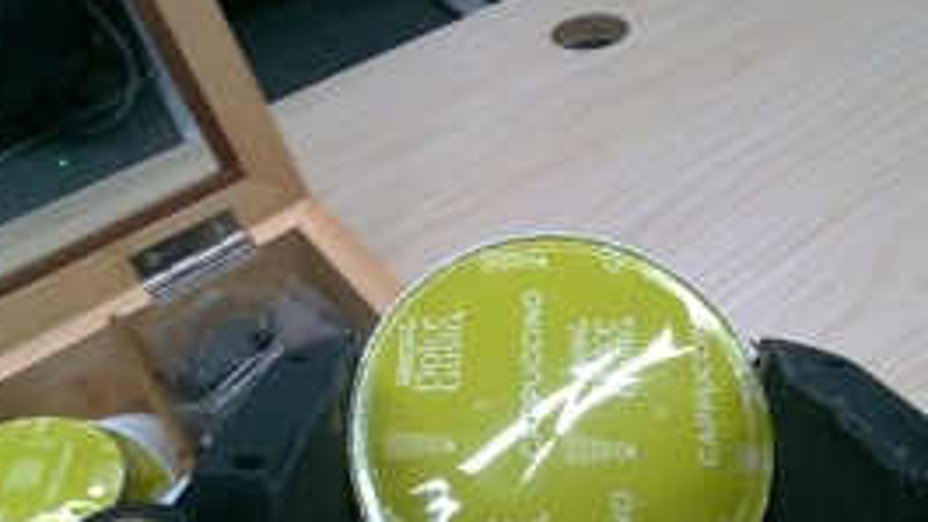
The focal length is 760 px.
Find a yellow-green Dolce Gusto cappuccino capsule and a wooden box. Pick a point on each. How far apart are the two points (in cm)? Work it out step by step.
Yellow-green Dolce Gusto cappuccino capsule: at (562, 439), depth ≈ 8.6 cm
Wooden box: at (22, 348), depth ≈ 24.4 cm
Difference across the image ≈ 16.0 cm
Depth difference = 24.4 - 8.6 = 15.8 cm
Distance = sqrt(difference across the image^2 + depth difference^2) = sqrt(16.0^2 + 15.8^2) = 22.5 cm
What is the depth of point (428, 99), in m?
0.457
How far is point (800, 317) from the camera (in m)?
0.304
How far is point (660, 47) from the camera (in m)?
0.462
